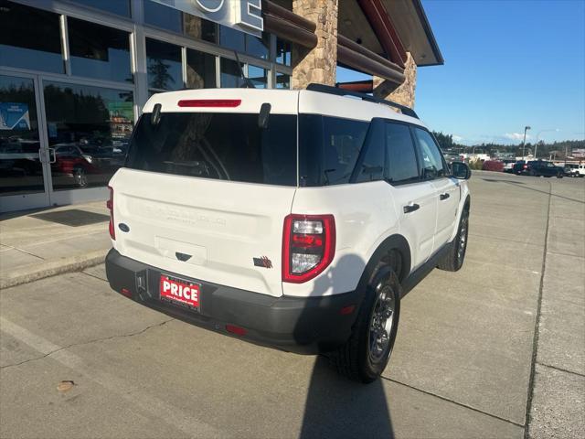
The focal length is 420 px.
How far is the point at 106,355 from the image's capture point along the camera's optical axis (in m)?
3.16

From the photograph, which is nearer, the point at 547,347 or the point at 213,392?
the point at 213,392

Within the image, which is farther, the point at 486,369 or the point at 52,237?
the point at 52,237

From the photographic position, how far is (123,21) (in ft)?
29.1

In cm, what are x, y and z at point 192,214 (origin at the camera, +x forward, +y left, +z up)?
(260, 62, 3)

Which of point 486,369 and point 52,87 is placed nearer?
point 486,369

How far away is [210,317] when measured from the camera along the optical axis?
2.55m

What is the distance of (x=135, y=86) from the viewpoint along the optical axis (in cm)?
944

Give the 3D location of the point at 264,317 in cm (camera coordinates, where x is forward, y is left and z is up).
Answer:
(232, 15, -54)

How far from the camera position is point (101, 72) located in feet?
29.2

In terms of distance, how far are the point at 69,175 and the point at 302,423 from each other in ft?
26.1

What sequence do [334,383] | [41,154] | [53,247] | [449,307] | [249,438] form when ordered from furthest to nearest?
[41,154], [53,247], [449,307], [334,383], [249,438]

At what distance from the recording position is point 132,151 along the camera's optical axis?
315cm

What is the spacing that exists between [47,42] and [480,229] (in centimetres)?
922

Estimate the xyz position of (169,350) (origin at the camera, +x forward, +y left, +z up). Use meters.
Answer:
(3.25, 0.95, -1.01)

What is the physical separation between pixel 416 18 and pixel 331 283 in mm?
17110

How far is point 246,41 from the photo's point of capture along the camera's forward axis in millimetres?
11852

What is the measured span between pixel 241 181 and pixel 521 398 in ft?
7.62

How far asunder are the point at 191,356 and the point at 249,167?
1577 millimetres

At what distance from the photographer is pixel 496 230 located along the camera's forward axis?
8.57 meters

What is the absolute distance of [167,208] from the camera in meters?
2.72

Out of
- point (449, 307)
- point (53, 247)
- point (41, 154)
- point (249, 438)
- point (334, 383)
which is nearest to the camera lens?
point (249, 438)

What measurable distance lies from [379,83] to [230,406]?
18191 millimetres
